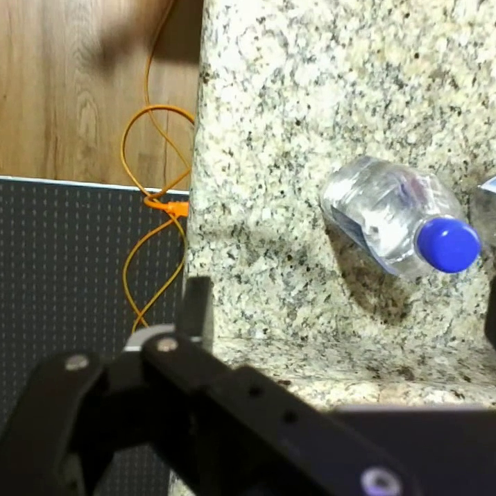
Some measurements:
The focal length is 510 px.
> Judging by the image, how wide do you think the cap at (x=447, y=241) is? Use meters. Just the number.
0.034
